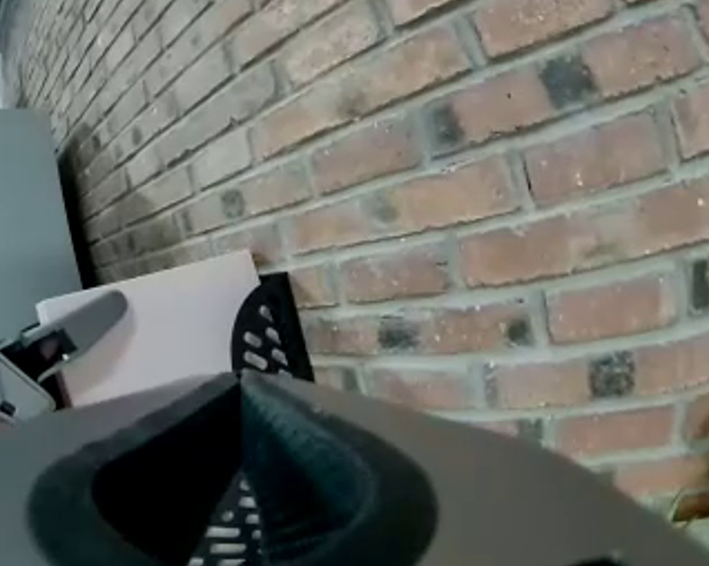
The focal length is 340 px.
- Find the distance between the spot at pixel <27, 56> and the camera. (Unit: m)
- Depth: 0.591 m.
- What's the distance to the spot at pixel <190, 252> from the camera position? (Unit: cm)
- It's 45.3 cm away.
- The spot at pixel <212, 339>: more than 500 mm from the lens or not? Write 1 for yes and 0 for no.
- 0
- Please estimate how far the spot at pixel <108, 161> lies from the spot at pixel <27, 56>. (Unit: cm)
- Approximately 76.7 cm.
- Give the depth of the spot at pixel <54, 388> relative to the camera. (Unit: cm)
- Depth: 19.5 cm.
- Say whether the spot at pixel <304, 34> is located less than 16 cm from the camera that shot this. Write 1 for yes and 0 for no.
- 0
